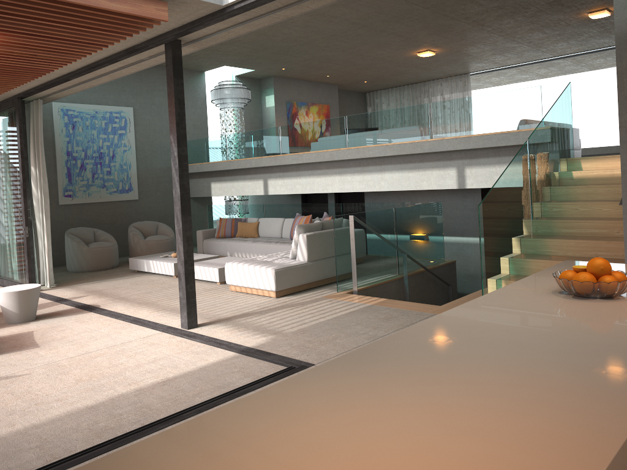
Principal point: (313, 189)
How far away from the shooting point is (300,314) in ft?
19.2

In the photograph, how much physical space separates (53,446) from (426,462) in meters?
2.91

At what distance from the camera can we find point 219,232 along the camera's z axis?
10651 millimetres

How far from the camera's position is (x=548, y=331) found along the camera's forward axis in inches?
70.8

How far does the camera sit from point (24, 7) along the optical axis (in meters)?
3.79

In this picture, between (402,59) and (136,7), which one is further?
(402,59)

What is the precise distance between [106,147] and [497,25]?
843 cm

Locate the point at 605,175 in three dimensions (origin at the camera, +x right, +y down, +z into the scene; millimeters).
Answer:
(3499, -164, 6490)

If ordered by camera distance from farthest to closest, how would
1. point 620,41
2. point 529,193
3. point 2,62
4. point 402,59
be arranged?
point 402,59, point 529,193, point 2,62, point 620,41

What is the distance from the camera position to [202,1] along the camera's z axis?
174 inches

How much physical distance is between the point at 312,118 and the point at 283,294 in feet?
30.7

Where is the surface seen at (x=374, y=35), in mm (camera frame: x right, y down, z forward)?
(1227, -3111, 10896)

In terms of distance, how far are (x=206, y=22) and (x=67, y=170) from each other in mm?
7384

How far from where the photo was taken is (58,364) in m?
4.66

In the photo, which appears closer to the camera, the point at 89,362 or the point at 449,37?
the point at 89,362

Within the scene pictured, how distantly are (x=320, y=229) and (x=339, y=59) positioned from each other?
6548 mm

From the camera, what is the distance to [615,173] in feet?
21.1

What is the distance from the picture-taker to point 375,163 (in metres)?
9.18

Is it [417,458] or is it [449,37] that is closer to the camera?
[417,458]

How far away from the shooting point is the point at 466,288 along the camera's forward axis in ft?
32.7

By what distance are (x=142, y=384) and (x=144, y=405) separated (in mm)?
416

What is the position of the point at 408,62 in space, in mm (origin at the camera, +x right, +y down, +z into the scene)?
(2389, -3222, 13666)

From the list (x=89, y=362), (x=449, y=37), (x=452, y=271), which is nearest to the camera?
(x=89, y=362)
